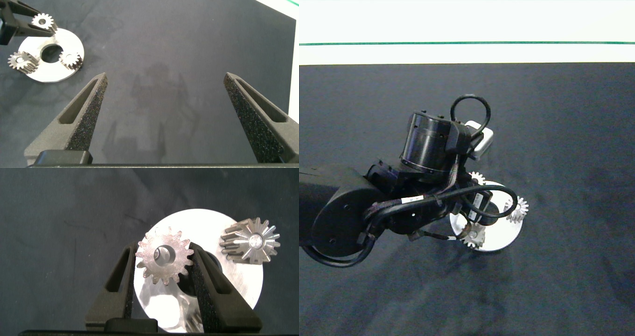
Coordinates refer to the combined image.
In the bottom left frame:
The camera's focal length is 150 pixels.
Is pixel (288, 272) at a shallower depth than pixel (261, 249)?
A. No B. Yes
=> A
Find the distance between pixel (290, 250) and the camera.
A. 375 mm B. 251 mm C. 561 mm D. 168 mm
=> D
what is distance of pixel (113, 314) to the camera
A. 67 mm B. 96 mm
=> A
